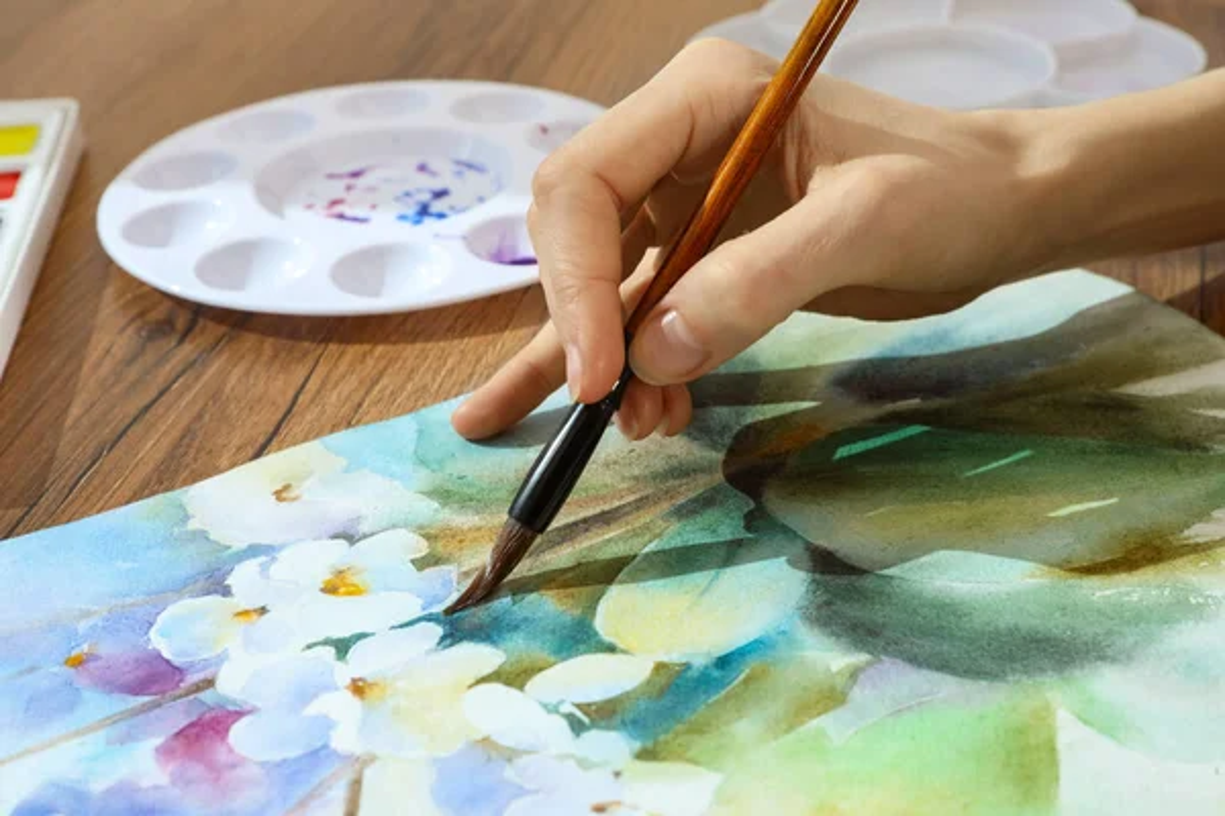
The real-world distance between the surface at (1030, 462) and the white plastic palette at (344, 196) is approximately 26.4 centimetres.
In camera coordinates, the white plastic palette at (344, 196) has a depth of 69.2 centimetres.
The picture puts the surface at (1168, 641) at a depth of 47.5 centimetres.
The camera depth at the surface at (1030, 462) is 53.3 centimetres.
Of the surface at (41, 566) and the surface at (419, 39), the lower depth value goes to the surface at (41, 566).
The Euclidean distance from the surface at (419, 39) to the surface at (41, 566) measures 37.1 centimetres.
